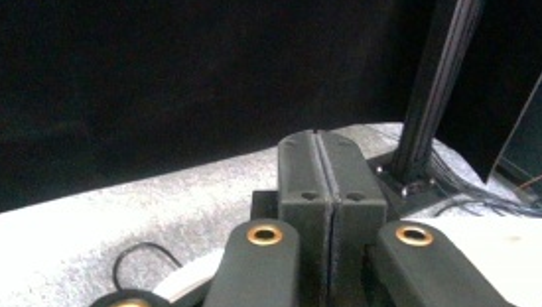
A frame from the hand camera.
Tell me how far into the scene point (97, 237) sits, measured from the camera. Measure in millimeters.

The depth is 1334mm.

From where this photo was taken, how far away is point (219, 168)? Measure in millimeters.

About 1609mm from the camera.

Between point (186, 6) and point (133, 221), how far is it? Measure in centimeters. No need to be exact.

About 73cm apart.

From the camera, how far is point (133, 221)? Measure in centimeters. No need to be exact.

Roughly 139cm.

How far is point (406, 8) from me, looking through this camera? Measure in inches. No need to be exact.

Close to 51in.

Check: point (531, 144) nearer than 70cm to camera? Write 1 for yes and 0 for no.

0

